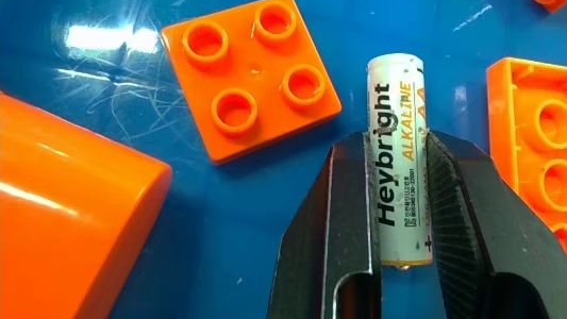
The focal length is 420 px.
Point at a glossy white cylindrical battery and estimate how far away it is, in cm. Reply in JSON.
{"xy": [397, 153], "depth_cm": 9.9}
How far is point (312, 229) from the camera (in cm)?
6.9
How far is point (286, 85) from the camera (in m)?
0.096
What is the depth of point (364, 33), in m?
0.124
